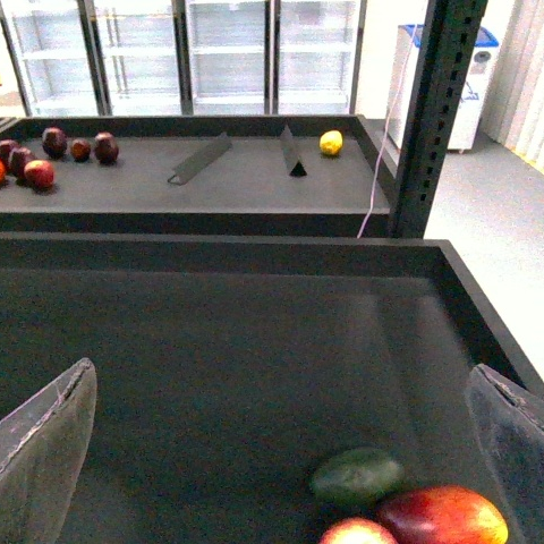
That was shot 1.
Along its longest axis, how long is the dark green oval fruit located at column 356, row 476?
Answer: 9.4 cm.
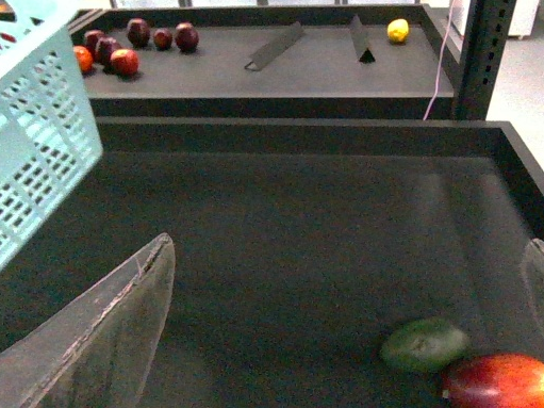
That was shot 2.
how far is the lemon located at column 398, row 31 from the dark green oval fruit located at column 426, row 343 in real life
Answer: 111.3 cm.
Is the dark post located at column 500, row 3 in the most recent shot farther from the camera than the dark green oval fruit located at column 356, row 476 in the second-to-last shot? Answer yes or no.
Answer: Yes.
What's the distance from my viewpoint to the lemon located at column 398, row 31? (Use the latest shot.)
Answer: 138.0 cm.
